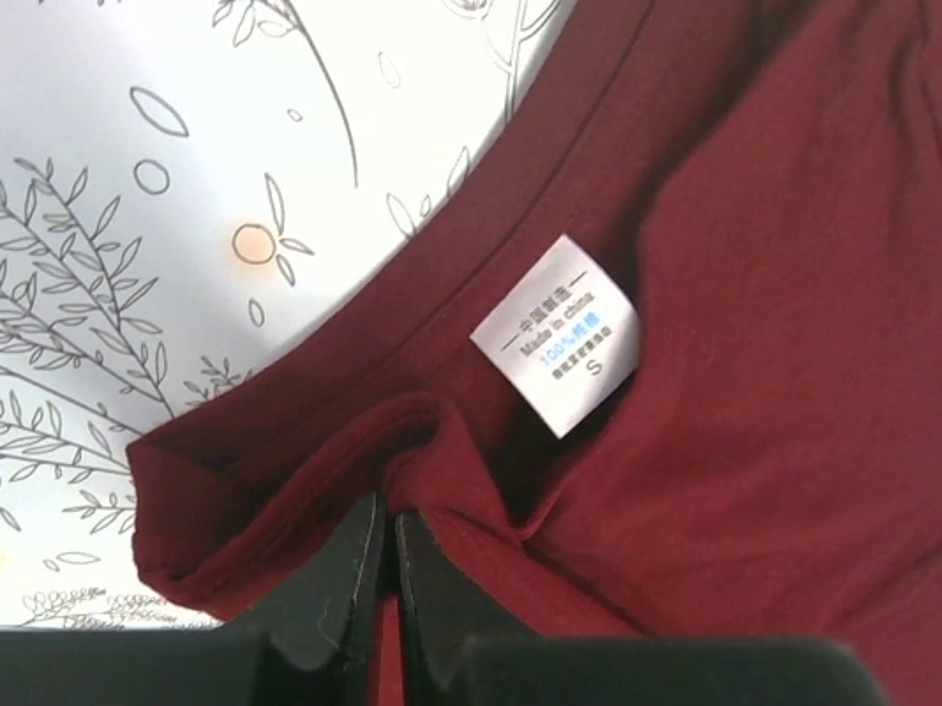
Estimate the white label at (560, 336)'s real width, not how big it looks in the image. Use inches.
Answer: That'd be about 1.2 inches.
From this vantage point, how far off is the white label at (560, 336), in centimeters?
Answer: Somewhere near 15.4 centimeters.
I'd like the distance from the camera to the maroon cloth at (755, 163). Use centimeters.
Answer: 15.5 centimeters or so.
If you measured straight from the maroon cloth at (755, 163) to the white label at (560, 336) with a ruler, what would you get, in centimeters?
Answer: roughly 6.0 centimeters
